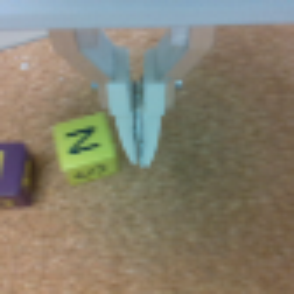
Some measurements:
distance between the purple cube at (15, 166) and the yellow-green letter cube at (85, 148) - 44 mm
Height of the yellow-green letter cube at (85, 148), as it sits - 34 mm
